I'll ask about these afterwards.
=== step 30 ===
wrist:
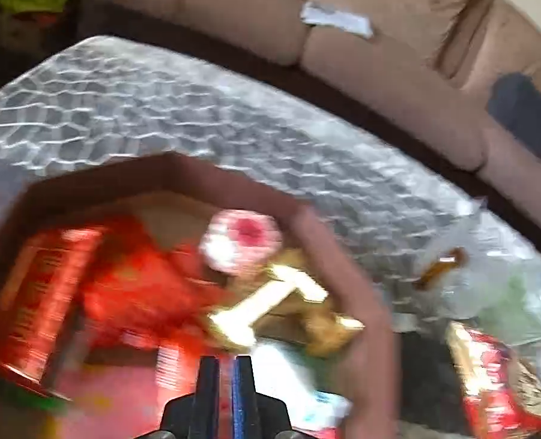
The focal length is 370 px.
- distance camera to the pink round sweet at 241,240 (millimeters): 245
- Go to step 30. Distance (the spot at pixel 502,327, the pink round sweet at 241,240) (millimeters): 335
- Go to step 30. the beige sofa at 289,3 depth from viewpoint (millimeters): 1010
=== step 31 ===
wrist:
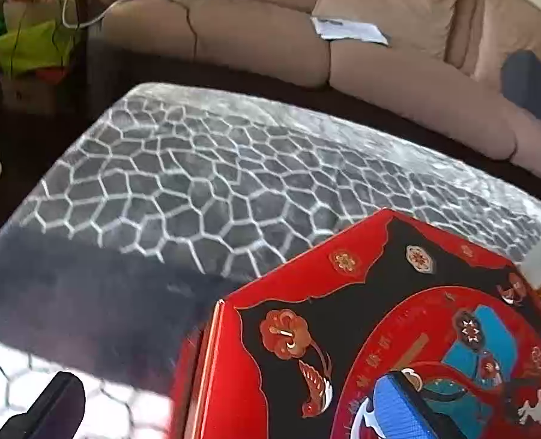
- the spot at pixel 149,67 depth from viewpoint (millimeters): 908
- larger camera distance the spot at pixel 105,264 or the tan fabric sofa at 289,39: tan fabric sofa at 289,39
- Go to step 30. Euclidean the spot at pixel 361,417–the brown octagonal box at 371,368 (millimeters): 34
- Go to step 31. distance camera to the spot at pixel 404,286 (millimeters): 154
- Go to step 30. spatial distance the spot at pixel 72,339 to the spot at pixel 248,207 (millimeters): 160
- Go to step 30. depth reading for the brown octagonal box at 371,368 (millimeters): 230
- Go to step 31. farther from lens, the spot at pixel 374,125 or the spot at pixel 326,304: spot at pixel 374,125
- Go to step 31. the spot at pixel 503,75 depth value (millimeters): 1244
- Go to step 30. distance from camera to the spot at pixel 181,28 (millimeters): 882
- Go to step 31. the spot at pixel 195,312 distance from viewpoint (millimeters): 232
